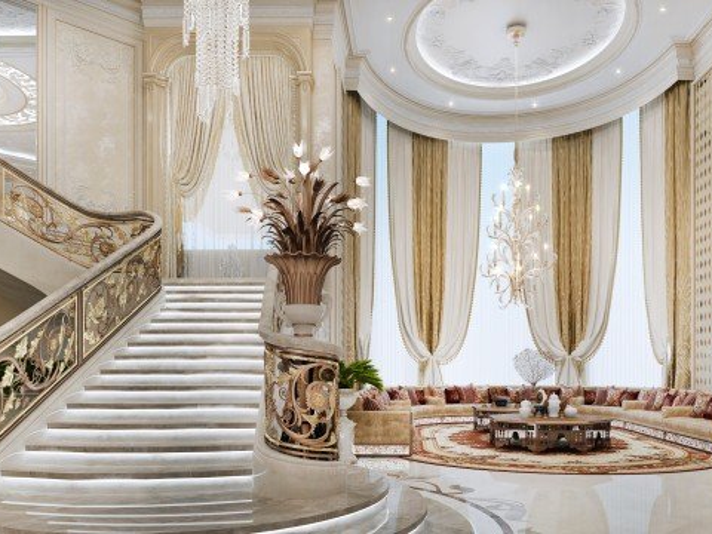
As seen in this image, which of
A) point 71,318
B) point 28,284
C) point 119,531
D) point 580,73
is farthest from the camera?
point 580,73

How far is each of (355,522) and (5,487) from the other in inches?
91.7

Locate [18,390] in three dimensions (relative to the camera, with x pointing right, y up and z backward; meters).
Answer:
(-2.65, -0.98, -6.32)

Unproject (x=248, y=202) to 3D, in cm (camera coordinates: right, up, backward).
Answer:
(-145, 88, -1071)

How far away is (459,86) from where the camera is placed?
13.6 metres

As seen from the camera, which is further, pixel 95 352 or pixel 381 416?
pixel 381 416

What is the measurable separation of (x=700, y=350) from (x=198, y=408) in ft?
26.5

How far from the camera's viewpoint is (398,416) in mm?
8644

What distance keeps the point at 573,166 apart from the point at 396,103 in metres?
3.46

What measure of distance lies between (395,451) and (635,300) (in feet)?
21.6

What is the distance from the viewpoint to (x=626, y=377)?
13216 mm

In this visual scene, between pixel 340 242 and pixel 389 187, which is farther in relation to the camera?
pixel 389 187

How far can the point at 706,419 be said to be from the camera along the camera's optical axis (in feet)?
31.9

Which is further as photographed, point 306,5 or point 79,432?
point 306,5

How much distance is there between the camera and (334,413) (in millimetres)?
4994

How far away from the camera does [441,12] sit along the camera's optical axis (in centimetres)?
1132

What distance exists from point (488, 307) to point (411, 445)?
239 inches

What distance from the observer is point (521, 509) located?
18.0ft

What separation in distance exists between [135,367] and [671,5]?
8.46 meters

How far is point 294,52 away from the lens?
1071 centimetres

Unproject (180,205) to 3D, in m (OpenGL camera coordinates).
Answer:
(-2.40, 0.84, -10.85)

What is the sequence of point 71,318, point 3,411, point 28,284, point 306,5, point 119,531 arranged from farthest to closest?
point 306,5
point 28,284
point 71,318
point 3,411
point 119,531

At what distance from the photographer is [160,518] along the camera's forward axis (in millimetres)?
4203
